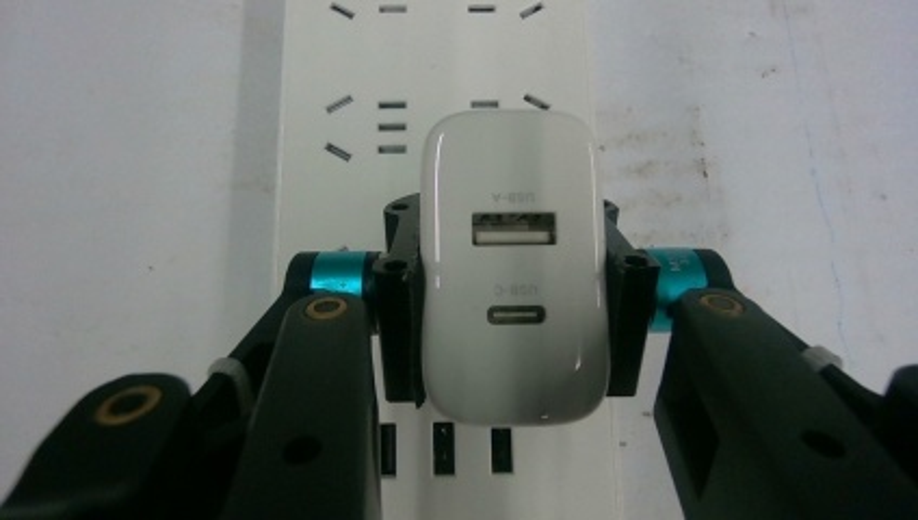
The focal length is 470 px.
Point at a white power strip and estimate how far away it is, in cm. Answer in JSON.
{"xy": [392, 63], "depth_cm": 13.0}
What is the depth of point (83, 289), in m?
0.146
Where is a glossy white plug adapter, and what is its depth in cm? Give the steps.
Position in the image: (514, 330)
Edges: (511, 111), (516, 422)
Apparent span = √((516 - 511)² + (422 - 111)²) = 311 px
Actual span ≈ 6.0 cm
Distance = focal length · actual span / apparent span = 470 · 6.0 / 311 = 9.1 cm
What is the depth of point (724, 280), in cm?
8.8
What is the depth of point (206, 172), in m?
0.154
